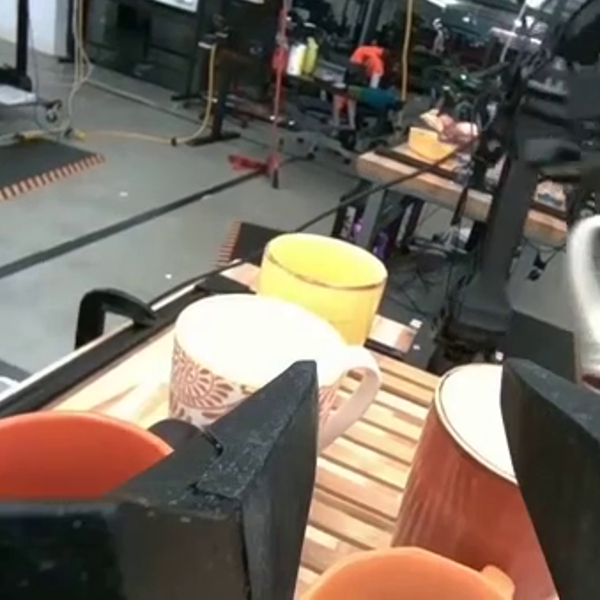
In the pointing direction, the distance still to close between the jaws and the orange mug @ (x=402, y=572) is 2.2 inches.
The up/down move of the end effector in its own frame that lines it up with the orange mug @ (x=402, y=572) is 4.2 inches down.
